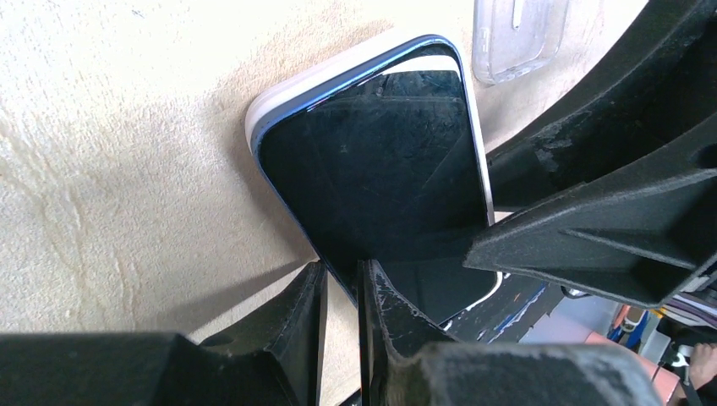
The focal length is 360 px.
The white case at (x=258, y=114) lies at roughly 10.9 centimeters from the camera.
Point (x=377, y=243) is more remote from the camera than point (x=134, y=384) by 11.2 centimeters.
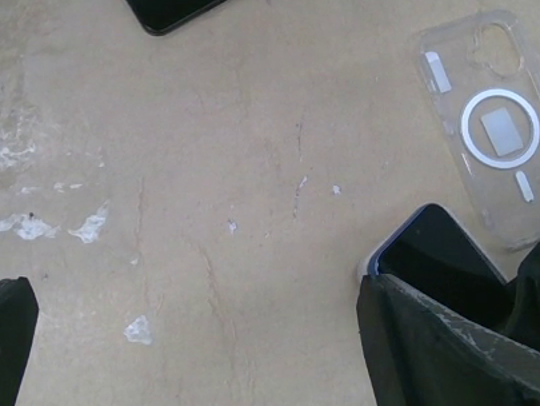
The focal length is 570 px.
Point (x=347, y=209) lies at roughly 37.1 centimeters from the camera.
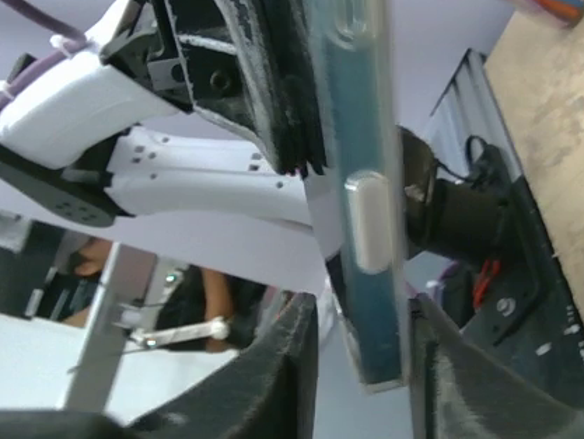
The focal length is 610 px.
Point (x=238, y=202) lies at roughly 49.8 centimeters from the camera.
